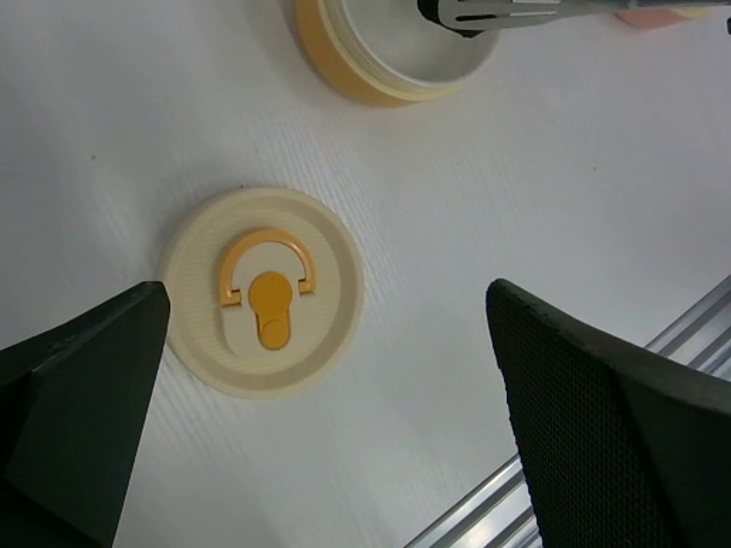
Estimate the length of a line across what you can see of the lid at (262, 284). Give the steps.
True size ≈ 11.2 cm
Opposite edges: (252, 188), (274, 394)
Size in the image = sqrt((274 - 252)^2 + (394 - 188)^2) = 207 px
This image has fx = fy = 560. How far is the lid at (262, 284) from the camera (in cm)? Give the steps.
Depth = focal length * true size / size in the image = 560 * 11.2 / 207 = 30.3 cm
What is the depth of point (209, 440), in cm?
30.2
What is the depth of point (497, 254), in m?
0.384
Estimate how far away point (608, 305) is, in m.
0.431
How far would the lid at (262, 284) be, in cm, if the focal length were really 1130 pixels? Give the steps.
Depth = focal length * true size / size in the image = 1130 * 11.2 / 207 = 61.1 cm
